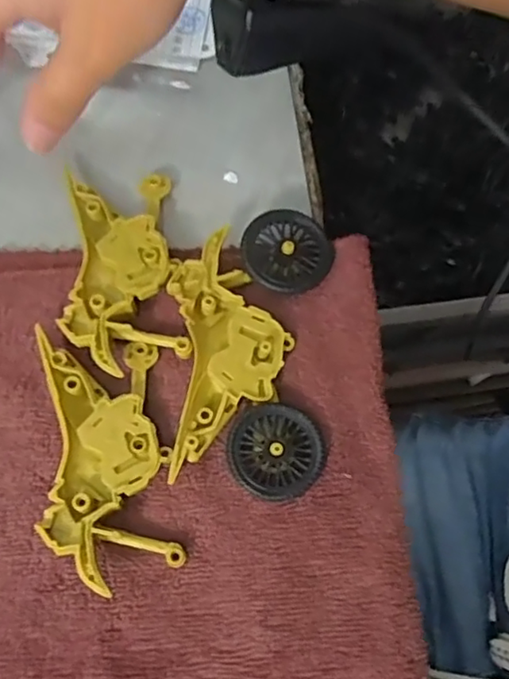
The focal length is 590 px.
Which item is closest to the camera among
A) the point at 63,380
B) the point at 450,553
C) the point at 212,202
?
the point at 63,380

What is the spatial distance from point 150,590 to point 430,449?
11.08 inches

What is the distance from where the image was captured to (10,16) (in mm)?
224

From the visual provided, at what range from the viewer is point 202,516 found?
0.224 metres

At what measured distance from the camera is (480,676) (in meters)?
0.327

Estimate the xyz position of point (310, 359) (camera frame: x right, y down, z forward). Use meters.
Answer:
(0.023, 0.009, 0.250)

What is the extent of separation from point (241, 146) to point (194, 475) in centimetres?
16.2

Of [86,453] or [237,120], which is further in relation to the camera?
[237,120]

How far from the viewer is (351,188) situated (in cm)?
54.6

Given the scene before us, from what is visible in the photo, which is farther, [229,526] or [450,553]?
[450,553]

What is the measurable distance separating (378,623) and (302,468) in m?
0.065

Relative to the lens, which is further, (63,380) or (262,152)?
(262,152)

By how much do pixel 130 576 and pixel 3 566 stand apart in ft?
0.161

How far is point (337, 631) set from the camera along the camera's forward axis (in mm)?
210

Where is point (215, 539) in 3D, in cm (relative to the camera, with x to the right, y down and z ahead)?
(-1.5, 7.8, 22.1)

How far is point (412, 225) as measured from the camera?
541 mm

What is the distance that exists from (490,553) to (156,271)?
28.3 centimetres

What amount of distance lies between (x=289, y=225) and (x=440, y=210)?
0.329m

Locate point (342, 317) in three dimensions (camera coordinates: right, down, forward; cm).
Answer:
(3.7, -0.8, 25.8)

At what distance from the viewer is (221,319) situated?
0.256 m

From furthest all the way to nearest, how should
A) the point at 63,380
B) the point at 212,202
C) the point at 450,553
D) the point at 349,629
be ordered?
the point at 450,553, the point at 212,202, the point at 63,380, the point at 349,629

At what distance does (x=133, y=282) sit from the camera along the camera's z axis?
0.833 ft

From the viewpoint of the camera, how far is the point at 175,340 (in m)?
0.246
